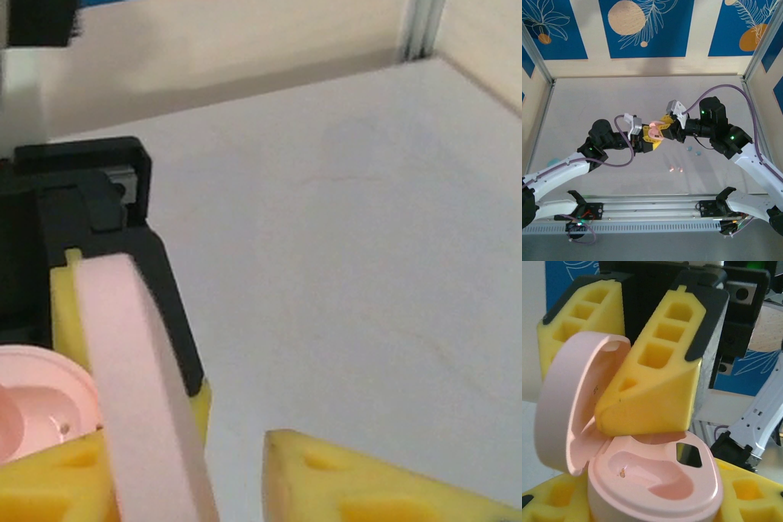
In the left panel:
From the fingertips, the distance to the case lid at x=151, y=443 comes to 1.3 in.
